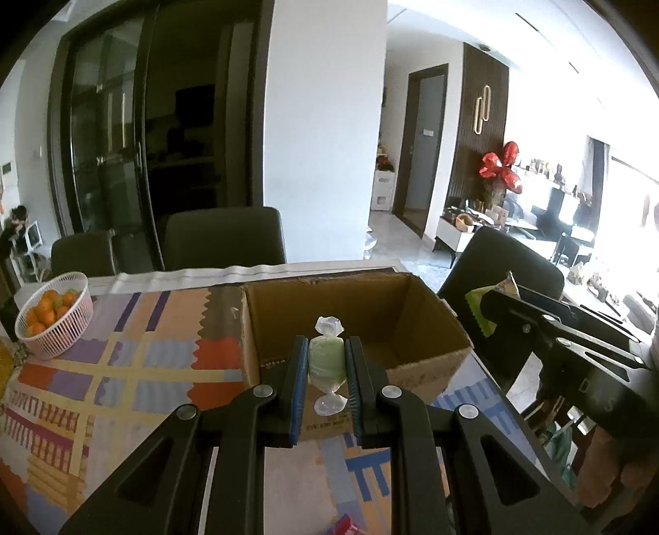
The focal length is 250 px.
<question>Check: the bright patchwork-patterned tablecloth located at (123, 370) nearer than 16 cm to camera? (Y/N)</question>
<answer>N</answer>
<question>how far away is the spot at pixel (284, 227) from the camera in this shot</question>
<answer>Close to 135.9 cm.</answer>
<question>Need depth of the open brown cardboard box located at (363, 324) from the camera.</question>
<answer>That's 36.9 cm.</answer>
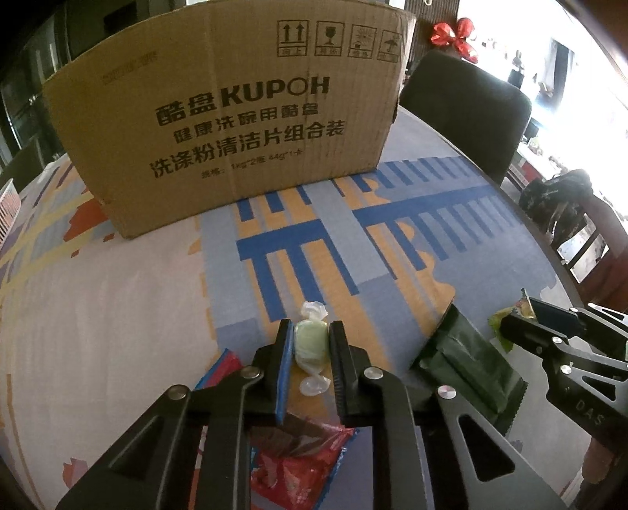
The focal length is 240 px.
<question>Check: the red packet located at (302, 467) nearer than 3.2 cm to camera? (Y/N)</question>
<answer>N</answer>
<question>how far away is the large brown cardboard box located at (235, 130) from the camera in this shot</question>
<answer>Close to 12.3 cm.</answer>
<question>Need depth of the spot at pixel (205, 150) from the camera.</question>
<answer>That's 12.5 cm.</answer>
